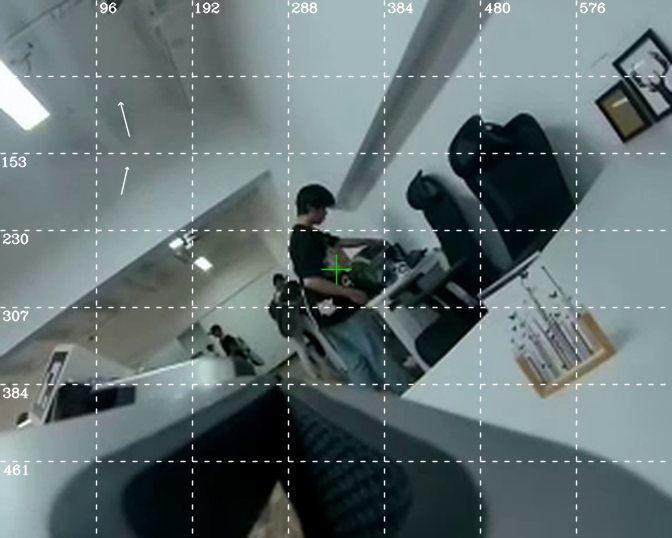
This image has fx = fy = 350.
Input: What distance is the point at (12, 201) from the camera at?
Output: 239 cm.
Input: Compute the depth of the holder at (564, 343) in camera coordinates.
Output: 37 cm.
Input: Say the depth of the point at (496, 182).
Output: 124 cm.
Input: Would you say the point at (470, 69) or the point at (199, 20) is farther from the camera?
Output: The point at (199, 20).
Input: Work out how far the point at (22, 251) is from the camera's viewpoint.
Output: 238 cm.
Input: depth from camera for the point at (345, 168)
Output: 211 cm.
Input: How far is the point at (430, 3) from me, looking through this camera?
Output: 89 cm.
